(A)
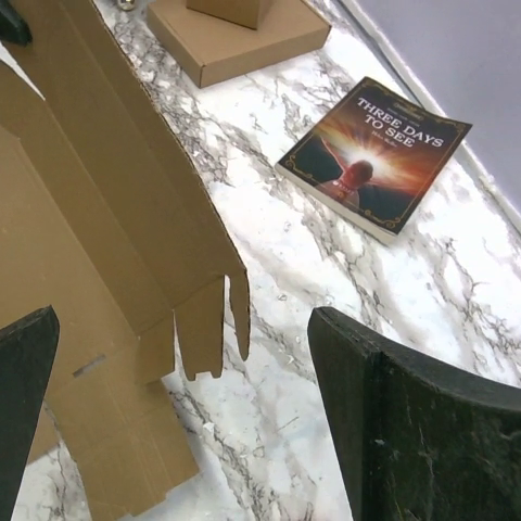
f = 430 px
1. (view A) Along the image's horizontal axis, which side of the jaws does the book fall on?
right
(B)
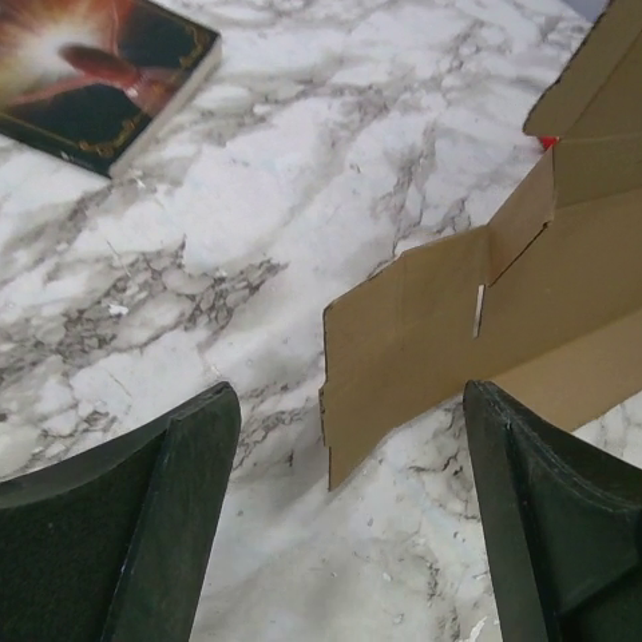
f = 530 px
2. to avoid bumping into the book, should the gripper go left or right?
right
